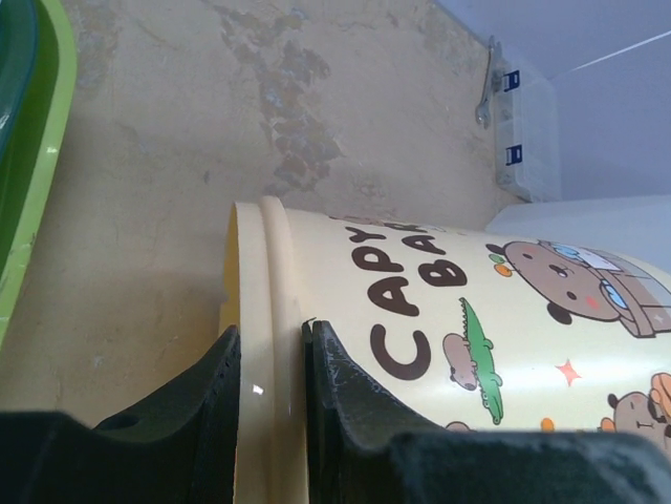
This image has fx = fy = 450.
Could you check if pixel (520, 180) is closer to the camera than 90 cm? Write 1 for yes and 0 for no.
1
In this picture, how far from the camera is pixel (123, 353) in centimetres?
29.5
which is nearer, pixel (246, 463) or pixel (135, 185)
pixel (246, 463)
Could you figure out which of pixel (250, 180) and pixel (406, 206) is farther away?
pixel (406, 206)
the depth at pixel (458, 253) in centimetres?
20.2
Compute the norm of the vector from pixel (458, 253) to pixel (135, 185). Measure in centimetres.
23.1
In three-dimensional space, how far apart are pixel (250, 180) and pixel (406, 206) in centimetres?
21.5
